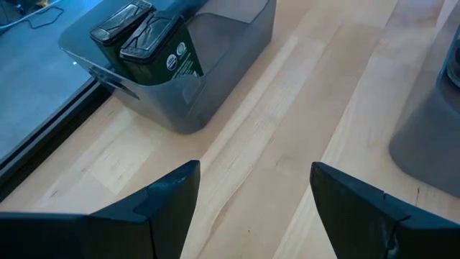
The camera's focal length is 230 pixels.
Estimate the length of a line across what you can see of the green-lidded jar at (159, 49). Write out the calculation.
Real size ~ 6.0 cm
Edge pixels: (125, 62), (190, 39)
Size in the image = sqrt((190 - 125)**2 + (62 - 39)**2) = 69 px
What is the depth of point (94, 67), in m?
0.182
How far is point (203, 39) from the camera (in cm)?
30.0
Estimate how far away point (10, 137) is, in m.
1.404
